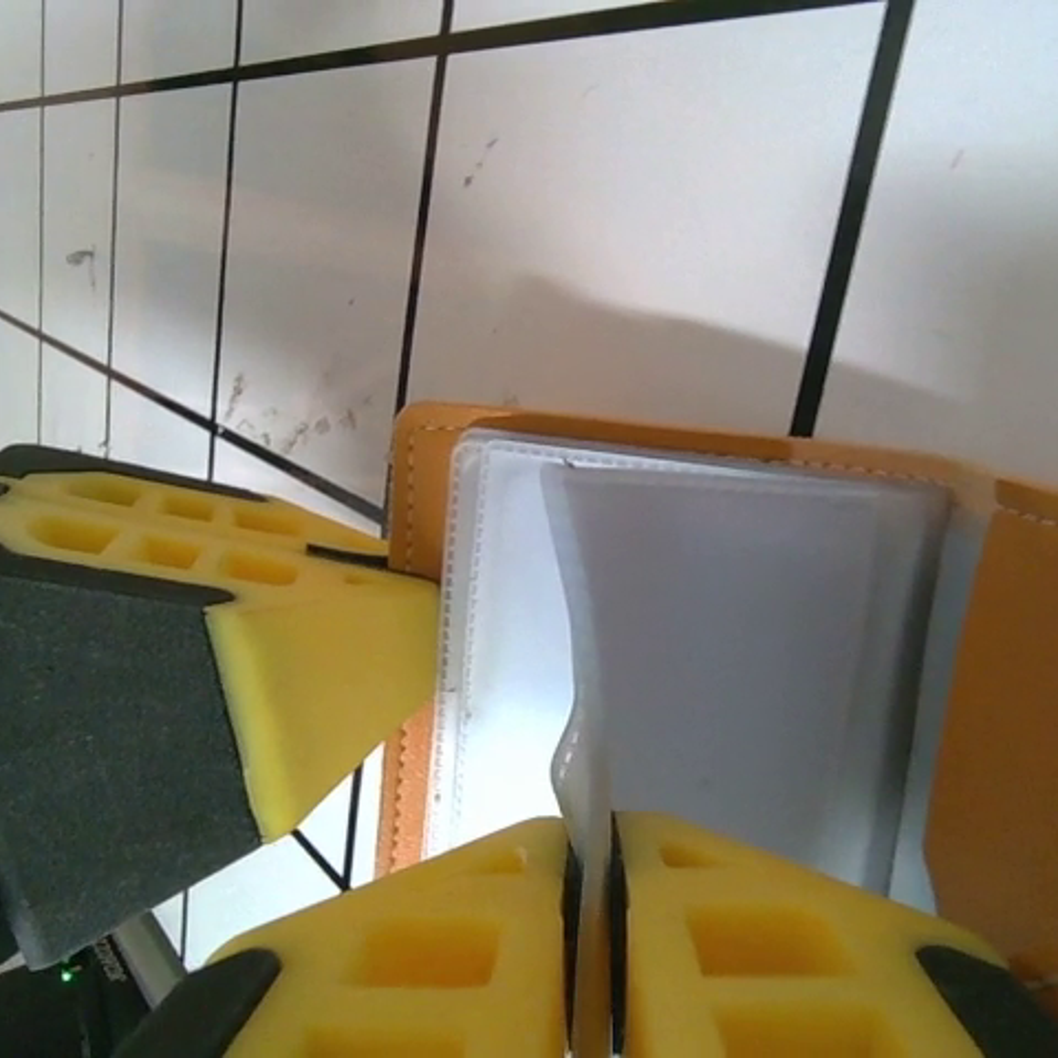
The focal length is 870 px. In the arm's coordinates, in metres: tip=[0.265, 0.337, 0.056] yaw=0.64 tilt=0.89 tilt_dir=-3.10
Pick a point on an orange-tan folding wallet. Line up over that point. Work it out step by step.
Orange-tan folding wallet: at (1054, 794)
Spot straight below the gripper: (723, 810)
Offset right in the image: about 0.042 m
Offset up in the image: about 0.013 m
Image right, in the arm's axes = (cos(yaw), sin(yaw)) = (cos(0.64), sin(0.64)) = (0.802, 0.597)
Image up, in the arm's axes = (-sin(yaw), cos(yaw)) = (-0.597, 0.802)
Move = offset right * image right + offset up * image up = 0.042 * (0.802, 0.597) + 0.013 * (-0.597, 0.802) = (0.026, 0.035) m
Target = tip + move = (0.265, 0.337) + (0.026, 0.035) = (0.291, 0.372) m
Distance to move = sqrt(0.026^2 + 0.035^2) = 0.044 m
Lined up before moving (within 0.02 m)? 0.044 >= 0.02, so no
